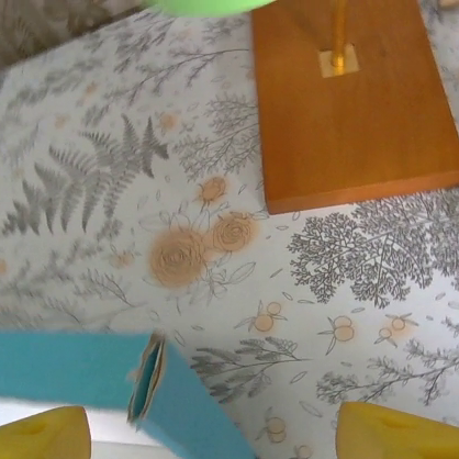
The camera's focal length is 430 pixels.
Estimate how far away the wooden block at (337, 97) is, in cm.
27.6
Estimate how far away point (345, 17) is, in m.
0.267
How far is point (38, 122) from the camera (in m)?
0.397
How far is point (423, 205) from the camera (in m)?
0.265
